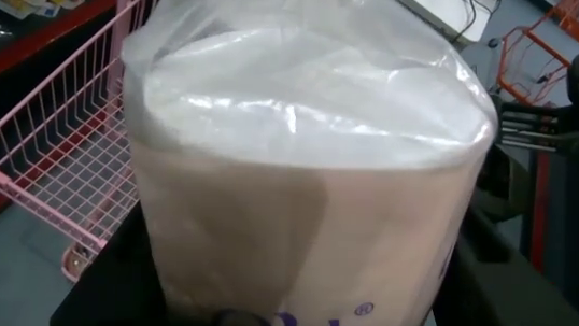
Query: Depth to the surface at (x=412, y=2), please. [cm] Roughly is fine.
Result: 112
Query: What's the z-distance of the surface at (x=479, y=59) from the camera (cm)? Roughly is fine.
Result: 247
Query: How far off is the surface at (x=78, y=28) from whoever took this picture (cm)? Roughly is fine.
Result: 92
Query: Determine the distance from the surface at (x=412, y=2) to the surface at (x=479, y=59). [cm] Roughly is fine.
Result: 163
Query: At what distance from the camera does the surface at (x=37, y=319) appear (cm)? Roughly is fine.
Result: 98
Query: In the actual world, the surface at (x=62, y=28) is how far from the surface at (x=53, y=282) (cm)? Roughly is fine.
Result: 75
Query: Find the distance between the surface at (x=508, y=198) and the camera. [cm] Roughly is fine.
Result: 174
